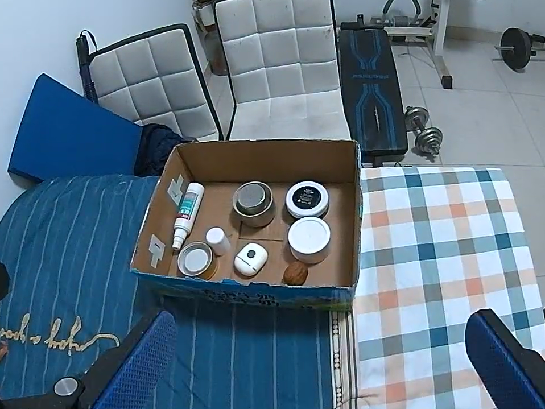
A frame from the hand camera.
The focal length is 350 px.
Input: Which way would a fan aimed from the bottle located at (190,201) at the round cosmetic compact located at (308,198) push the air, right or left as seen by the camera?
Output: right
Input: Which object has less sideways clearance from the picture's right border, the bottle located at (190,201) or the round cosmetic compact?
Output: the round cosmetic compact
